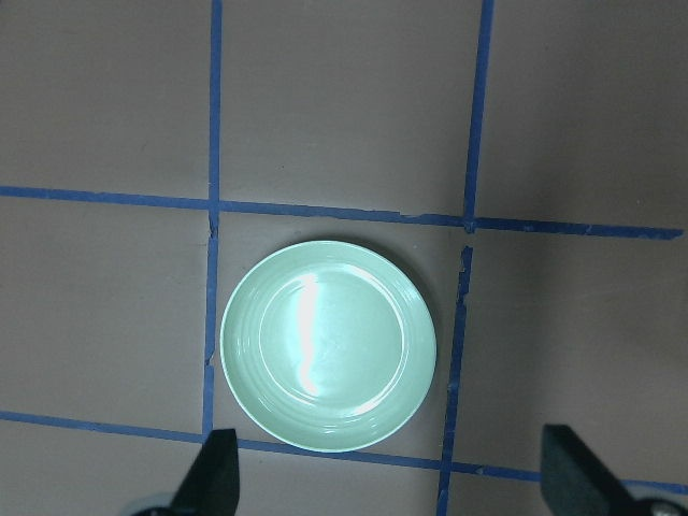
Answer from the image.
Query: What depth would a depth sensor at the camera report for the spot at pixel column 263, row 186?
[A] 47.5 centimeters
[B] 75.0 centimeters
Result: [A]
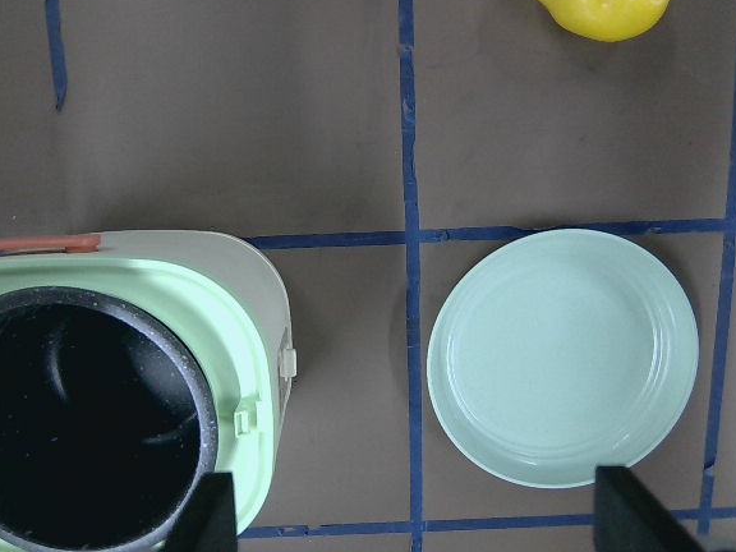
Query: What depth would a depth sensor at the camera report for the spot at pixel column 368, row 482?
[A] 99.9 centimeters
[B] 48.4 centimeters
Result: [B]
